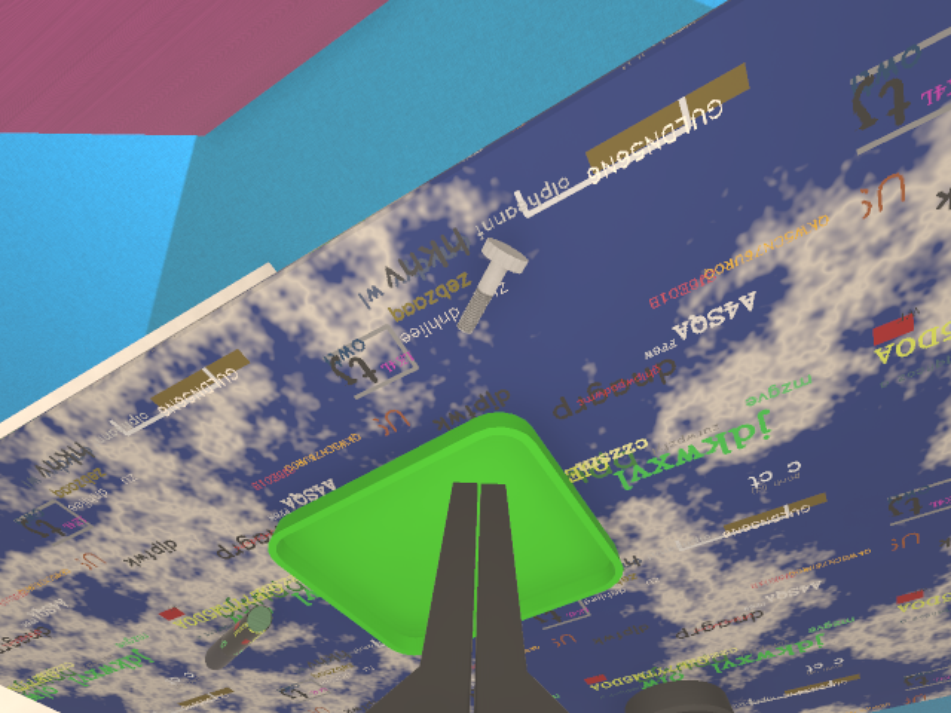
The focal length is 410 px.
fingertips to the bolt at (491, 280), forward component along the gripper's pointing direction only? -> roughly 10 cm
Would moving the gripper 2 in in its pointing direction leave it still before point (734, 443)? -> yep
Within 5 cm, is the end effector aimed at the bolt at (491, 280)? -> yep
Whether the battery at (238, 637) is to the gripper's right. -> nope
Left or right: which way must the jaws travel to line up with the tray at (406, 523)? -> left
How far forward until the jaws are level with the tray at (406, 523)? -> roughly 10 cm
